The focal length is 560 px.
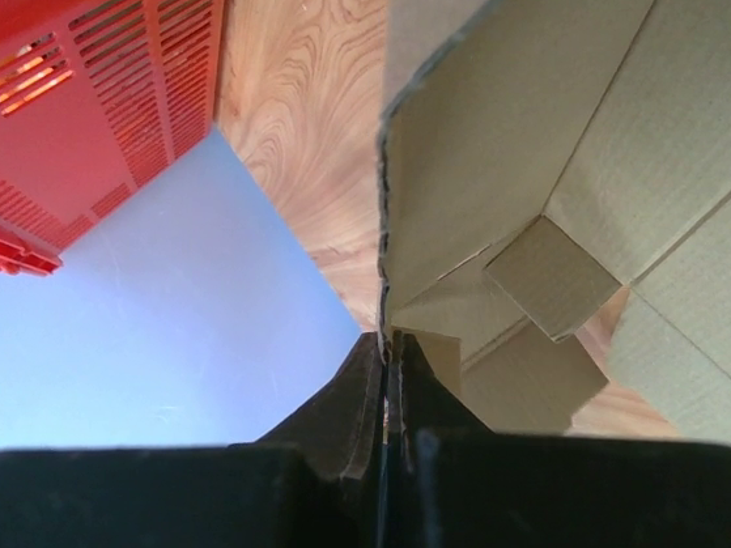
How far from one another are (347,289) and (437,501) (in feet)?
1.927

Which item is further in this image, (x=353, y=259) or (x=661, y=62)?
(x=353, y=259)

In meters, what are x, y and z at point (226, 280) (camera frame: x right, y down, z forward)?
(-0.169, 0.008, 0.693)

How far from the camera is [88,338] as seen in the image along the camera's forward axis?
648 millimetres

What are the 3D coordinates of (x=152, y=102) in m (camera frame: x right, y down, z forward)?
(-0.162, -0.131, 0.434)

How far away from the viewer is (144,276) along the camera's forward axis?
66.7 centimetres

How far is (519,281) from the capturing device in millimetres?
227

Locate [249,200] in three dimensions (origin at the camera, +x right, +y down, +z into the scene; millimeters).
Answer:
(-143, -91, 702)

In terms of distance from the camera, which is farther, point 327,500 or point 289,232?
point 289,232

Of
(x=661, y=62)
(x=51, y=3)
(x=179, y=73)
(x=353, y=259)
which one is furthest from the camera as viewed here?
(x=353, y=259)

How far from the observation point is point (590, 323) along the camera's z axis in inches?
10.24

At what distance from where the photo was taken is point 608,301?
240 mm

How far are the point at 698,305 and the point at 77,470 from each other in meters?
0.219

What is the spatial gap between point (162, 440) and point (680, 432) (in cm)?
57.7

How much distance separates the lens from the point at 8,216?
420 mm

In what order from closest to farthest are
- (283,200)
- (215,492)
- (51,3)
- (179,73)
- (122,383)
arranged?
(215,492) < (51,3) < (179,73) < (283,200) < (122,383)

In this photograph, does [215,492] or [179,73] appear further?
[179,73]

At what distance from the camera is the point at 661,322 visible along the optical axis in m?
0.224

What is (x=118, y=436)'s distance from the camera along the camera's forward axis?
0.653 metres

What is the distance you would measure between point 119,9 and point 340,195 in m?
0.209

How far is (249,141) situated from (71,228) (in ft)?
0.637

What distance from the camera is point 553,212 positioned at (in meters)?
0.233

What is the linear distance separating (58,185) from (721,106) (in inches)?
17.40
